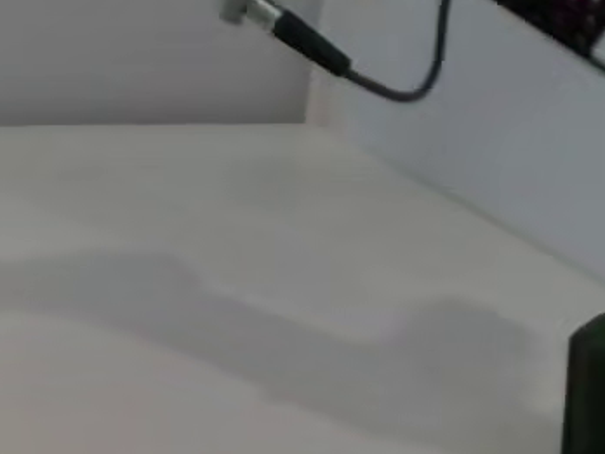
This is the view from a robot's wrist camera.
The range from the camera to the point at <440, 444> is 449mm.
The point at <400, 272> is at a depth of 610mm.
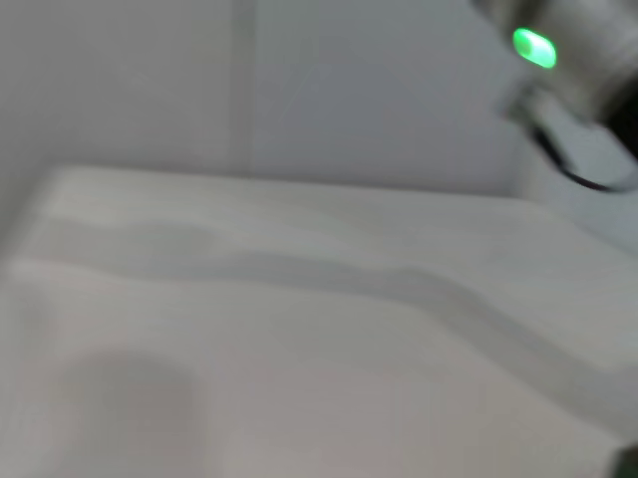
The range from the camera to the point at <216, 251> is 536mm.
The point at <355, 40> is at a depth of 691mm.
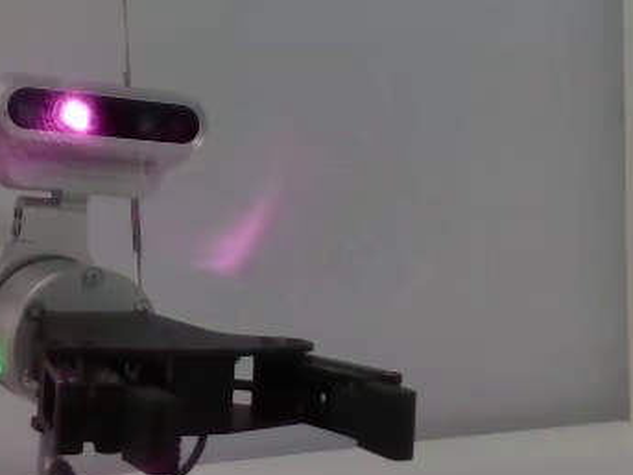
The range from the camera to the point at <288, 106> is 806mm.
The point at <209, 291> is at a depth of 813mm.
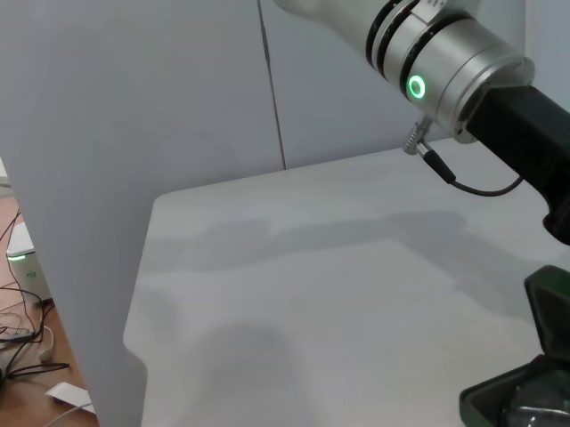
The range from the camera to the point at <133, 45> is 705mm.
The point at <556, 251> is at a depth of 497mm.
